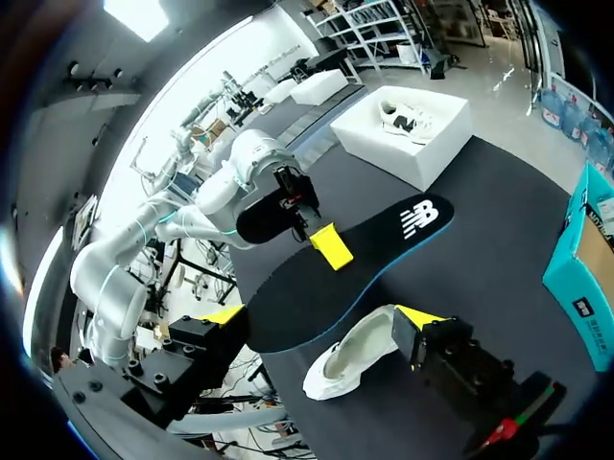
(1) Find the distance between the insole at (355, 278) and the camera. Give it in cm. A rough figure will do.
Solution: Roughly 18 cm.
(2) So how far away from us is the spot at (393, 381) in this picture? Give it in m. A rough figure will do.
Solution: Roughly 0.32 m.
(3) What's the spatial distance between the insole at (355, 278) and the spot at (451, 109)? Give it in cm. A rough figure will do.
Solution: Roughly 62 cm.
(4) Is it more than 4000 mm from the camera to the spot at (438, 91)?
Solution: Nope.
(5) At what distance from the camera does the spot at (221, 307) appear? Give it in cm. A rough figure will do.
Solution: Roughly 200 cm.
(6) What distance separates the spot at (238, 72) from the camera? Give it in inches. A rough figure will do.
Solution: Roughly 115 in.
